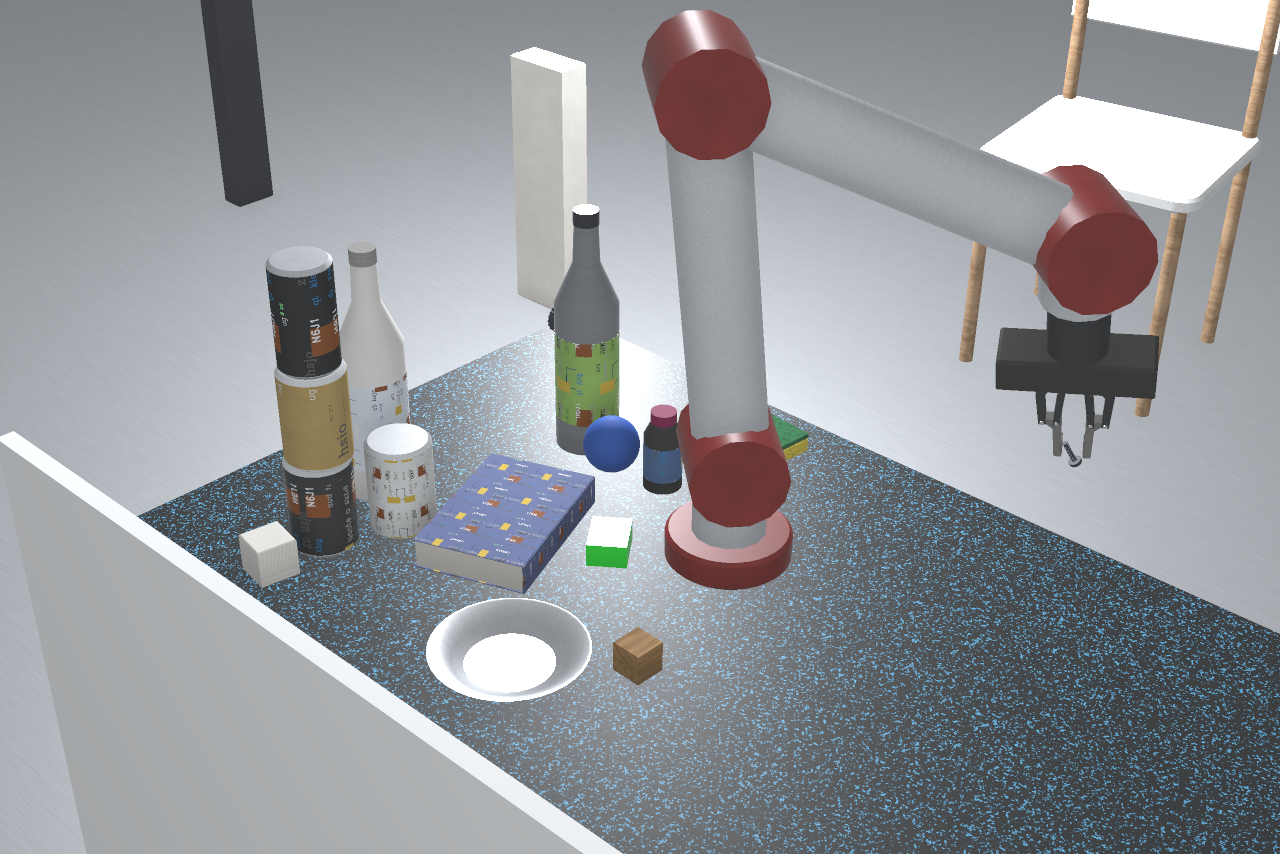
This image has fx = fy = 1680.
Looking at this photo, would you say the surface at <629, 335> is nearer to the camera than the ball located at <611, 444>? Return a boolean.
False

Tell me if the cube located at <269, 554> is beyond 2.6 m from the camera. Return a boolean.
False

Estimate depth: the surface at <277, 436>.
3.21 m.

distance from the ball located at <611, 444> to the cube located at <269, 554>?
0.41 m.

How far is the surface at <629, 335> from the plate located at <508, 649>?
1.94 m.

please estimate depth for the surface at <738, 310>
1.64 m.

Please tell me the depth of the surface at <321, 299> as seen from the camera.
1.67 m.

